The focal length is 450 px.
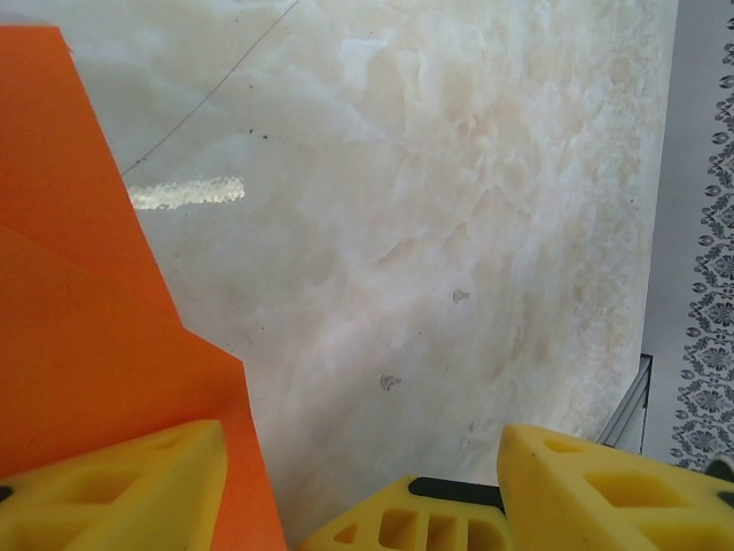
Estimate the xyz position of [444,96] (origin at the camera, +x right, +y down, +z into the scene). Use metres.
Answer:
(0.031, -0.067, 0.165)

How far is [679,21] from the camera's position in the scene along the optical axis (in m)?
0.488

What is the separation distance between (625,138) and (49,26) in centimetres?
40.1

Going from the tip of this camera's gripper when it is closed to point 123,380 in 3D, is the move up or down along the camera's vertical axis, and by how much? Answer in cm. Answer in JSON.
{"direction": "up", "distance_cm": 1.7}

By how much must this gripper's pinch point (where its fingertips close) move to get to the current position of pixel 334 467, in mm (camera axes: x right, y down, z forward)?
(-9, 27, 53)

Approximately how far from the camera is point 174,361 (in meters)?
0.084

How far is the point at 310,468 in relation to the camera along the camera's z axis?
0.453 feet

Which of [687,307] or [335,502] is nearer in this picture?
[335,502]

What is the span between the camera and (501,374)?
238 mm

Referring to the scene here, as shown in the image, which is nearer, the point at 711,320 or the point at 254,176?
the point at 254,176

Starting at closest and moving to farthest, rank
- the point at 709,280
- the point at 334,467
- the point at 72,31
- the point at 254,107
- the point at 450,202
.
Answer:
1. the point at 72,31
2. the point at 254,107
3. the point at 334,467
4. the point at 450,202
5. the point at 709,280

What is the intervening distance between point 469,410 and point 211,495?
154 millimetres

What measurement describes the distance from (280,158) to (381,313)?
2.52 inches

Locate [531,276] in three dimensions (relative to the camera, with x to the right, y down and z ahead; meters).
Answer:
(0.096, -0.002, 0.251)

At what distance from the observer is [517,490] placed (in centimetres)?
8.4

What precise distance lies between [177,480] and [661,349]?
680 mm

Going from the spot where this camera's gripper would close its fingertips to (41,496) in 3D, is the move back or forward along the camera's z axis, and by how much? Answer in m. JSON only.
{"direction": "back", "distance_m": 0.032}

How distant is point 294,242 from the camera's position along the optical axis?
122 millimetres

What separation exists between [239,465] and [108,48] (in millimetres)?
88

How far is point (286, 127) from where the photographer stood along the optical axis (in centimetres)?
11.5

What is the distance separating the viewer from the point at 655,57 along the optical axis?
1.340 feet

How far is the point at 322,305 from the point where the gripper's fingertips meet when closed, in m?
0.049

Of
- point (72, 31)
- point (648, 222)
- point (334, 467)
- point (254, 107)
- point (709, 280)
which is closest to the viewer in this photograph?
point (72, 31)

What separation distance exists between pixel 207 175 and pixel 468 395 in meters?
0.160

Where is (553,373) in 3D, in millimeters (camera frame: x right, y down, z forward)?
(130, 63, 302)

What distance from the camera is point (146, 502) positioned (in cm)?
6.1

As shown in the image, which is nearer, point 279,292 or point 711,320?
point 279,292
